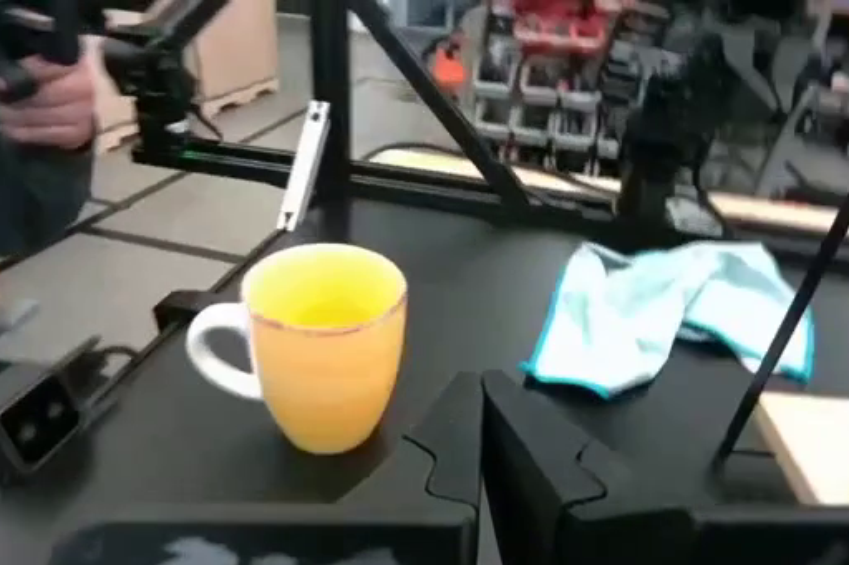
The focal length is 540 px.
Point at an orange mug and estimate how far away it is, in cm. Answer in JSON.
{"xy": [327, 350], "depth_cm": 25.7}
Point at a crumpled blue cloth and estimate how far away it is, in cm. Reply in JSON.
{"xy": [655, 307], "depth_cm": 43.7}
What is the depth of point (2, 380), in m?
0.286
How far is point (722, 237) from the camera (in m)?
0.564
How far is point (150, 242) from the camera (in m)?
2.197
